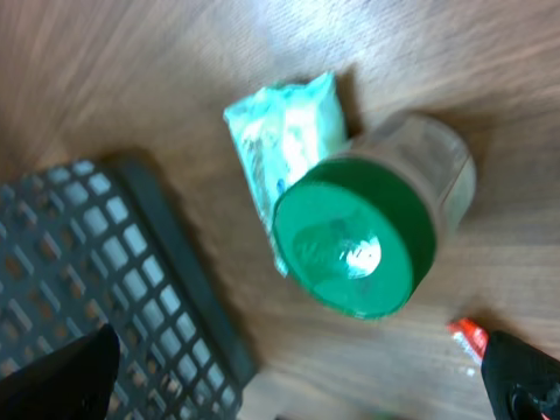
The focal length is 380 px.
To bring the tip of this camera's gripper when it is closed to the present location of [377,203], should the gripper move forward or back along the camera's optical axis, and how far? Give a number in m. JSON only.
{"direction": "forward", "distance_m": 0.037}

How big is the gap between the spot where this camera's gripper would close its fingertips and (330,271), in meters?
0.07

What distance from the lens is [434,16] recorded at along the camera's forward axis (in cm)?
16.1

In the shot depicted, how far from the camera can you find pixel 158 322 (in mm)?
378

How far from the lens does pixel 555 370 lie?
0.07 metres

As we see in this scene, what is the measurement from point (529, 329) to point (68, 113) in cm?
50.0

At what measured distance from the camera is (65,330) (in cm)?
31.8

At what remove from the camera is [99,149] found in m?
0.45

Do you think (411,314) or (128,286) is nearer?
(411,314)

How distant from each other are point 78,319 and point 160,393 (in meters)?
0.11

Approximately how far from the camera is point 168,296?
0.39 meters

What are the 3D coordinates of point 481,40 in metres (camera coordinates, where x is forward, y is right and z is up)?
(0.154, 0.085, 0.072)

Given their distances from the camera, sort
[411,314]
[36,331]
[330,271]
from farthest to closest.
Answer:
1. [36,331]
2. [411,314]
3. [330,271]

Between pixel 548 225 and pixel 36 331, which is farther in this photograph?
pixel 36 331

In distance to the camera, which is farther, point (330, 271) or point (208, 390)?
point (208, 390)

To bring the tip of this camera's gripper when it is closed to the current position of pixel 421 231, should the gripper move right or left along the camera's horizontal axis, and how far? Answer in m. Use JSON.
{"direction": "right", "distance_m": 0.047}

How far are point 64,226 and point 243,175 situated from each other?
0.526 feet

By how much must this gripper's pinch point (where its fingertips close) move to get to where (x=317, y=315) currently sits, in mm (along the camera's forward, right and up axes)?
(238, 29, -58)

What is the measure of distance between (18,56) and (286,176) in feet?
1.43

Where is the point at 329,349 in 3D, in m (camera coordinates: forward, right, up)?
(0.347, 0.046, -0.129)

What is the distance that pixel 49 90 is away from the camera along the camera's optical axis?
18.06 inches

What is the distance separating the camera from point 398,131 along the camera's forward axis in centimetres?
16.9

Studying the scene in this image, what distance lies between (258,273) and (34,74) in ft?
1.20

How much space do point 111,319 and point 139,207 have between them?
107 mm

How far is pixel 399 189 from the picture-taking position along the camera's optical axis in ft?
0.45

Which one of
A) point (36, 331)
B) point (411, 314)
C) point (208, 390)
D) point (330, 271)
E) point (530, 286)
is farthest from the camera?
point (208, 390)

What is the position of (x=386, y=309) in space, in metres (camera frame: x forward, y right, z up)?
(0.148, 0.043, -0.040)
